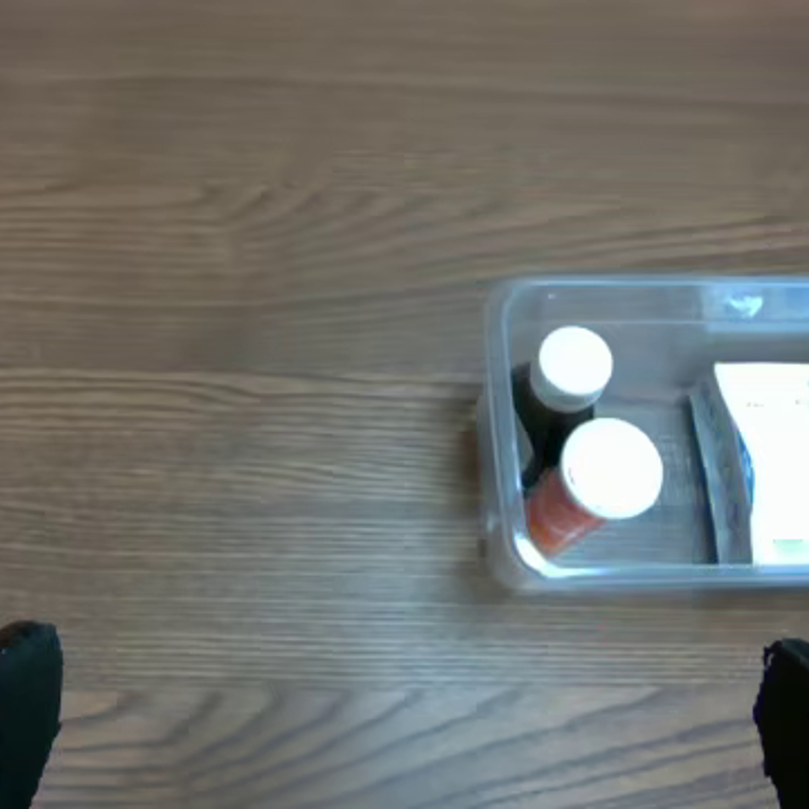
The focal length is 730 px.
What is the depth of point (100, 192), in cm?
43.0
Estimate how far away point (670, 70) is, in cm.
50.6
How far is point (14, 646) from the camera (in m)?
0.085
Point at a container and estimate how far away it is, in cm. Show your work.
Pixel: (677, 324)
Opposite edges: (800, 279), (800, 585)
Size in pixels = 585 - 279 = 306 px
True size ≈ 13.7 cm
Depth = focal length * true size / size in pixels = 730 * 13.7 / 306 = 32.7 cm
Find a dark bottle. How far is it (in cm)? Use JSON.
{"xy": [556, 383], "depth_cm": 28.1}
